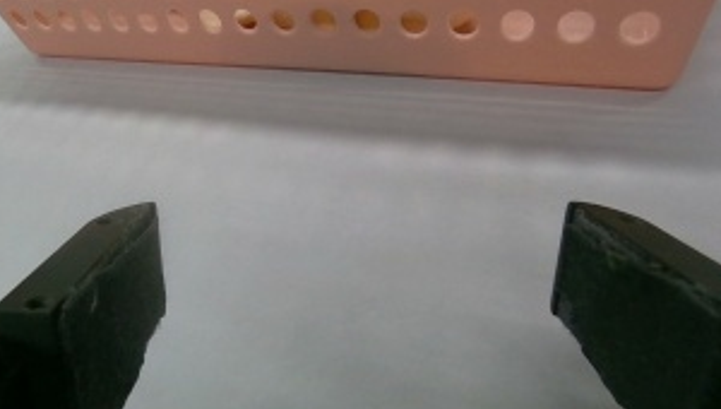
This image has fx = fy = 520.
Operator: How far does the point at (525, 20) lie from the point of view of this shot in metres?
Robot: Around 0.149 m.
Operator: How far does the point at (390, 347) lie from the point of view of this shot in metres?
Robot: Around 0.121 m.
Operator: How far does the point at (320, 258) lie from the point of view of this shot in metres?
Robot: Around 0.140 m.
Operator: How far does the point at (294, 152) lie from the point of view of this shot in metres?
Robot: Around 0.167 m.
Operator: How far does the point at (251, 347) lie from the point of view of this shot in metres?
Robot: Around 0.126 m.
